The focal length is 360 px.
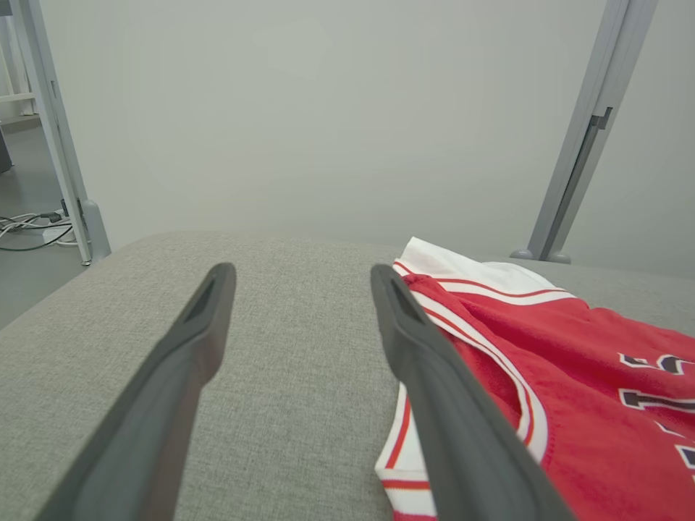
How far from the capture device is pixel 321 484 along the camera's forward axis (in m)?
0.177

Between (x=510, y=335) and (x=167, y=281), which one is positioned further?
(x=167, y=281)

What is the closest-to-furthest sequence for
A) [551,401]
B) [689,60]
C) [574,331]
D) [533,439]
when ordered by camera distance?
[533,439], [551,401], [574,331], [689,60]

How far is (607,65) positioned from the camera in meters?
0.542

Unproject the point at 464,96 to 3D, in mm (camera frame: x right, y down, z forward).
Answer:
(189, -265, 580)

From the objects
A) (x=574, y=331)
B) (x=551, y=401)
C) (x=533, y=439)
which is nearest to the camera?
(x=533, y=439)

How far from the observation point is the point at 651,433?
0.195 meters

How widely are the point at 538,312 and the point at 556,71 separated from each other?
0.456 metres

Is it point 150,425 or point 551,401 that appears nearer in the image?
point 150,425

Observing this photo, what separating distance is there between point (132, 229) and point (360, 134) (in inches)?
22.98

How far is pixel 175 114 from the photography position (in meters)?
0.650

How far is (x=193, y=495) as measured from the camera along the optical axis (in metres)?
0.167

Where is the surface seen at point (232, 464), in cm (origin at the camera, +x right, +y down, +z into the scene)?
(-6.0, 10.7, 18.2)

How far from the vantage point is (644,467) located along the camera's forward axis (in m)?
0.180

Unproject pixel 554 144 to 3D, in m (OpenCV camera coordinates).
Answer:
(0.338, -0.191, 0.601)

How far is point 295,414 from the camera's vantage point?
209 mm

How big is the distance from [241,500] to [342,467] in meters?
0.052

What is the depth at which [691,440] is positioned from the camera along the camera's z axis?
19.3 centimetres

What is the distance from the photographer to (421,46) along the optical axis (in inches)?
21.72

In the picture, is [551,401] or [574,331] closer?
[551,401]

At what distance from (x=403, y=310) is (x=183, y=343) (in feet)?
0.169

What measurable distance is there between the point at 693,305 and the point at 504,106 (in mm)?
381

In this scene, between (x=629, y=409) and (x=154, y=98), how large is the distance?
2.588 feet
